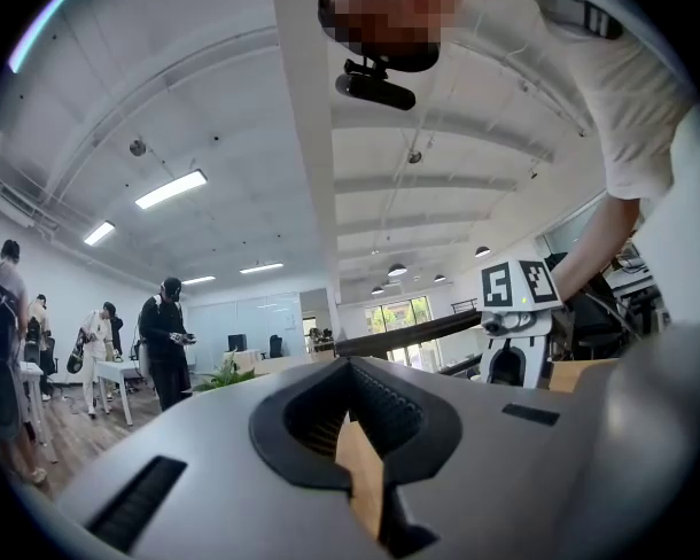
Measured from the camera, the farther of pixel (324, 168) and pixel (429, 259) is pixel (429, 259).
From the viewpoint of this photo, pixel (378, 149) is 2.62 m away.
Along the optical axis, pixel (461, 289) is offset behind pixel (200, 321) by 2.33 m.
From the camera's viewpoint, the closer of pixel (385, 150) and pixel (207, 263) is pixel (385, 150).
